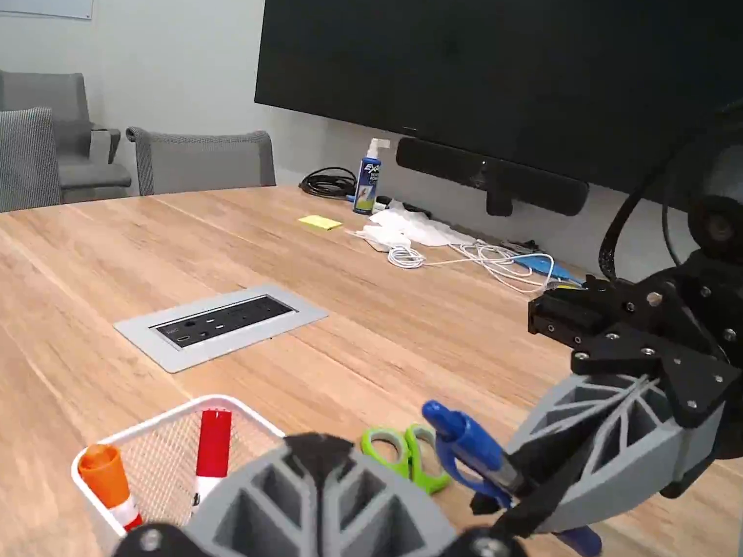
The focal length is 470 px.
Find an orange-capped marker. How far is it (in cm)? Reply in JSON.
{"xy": [101, 468], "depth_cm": 20.0}
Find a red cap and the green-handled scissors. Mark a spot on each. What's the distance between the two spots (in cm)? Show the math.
Red cap: pixel (218, 421), depth ≈ 25.6 cm
Green-handled scissors: pixel (413, 445), depth ≈ 40.7 cm
Offset across the image ≈ 14.6 cm
Depth offset = 40.7 − 25.6 = 15.1 cm
Straight-line distance = √(offset across the image² + depth offset²) = √(14.6² + 15.1²) = 21.0 cm
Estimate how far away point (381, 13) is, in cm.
112.3
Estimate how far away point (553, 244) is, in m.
1.116
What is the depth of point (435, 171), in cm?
112.8
